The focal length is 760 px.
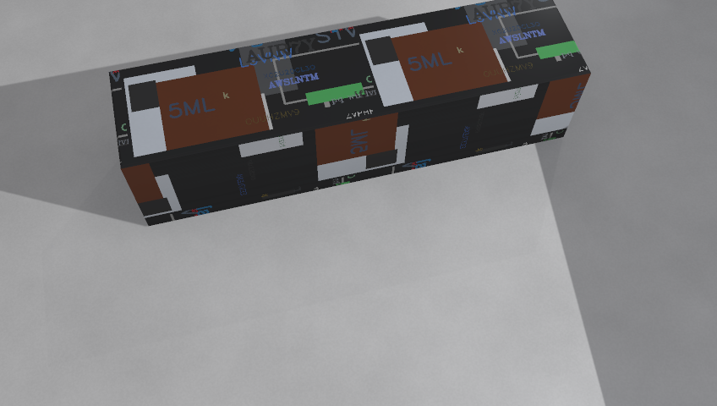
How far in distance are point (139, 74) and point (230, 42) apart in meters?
0.073

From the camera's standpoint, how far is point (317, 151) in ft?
0.922

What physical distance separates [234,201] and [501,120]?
10.9cm

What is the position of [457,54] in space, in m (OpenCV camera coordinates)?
(0.038, -0.056, 0.285)

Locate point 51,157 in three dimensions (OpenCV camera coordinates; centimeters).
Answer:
(-12.7, -1.9, 31.2)

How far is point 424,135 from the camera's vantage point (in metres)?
0.290

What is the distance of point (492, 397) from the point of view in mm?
265

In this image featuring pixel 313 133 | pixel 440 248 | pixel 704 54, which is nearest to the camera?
pixel 313 133

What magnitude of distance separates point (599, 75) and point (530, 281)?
10.8 cm

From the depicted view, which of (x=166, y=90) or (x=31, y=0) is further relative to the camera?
(x=31, y=0)

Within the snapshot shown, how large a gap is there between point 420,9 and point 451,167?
88mm

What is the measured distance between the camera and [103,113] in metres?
0.323

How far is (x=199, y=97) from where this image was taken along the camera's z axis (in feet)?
0.898

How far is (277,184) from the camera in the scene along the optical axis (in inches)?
11.57

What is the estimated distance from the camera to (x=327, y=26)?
1.146 ft

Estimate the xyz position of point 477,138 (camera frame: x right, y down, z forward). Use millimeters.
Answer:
(48, -26, 302)

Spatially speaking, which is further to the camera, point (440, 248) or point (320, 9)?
point (320, 9)

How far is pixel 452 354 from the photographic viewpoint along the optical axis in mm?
272

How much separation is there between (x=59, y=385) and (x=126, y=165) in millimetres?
81

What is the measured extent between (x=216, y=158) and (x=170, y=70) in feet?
0.132

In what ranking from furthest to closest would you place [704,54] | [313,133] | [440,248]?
[704,54] > [440,248] > [313,133]

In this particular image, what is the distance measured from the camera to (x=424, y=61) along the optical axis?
284 mm

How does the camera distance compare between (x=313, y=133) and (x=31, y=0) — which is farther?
(x=31, y=0)
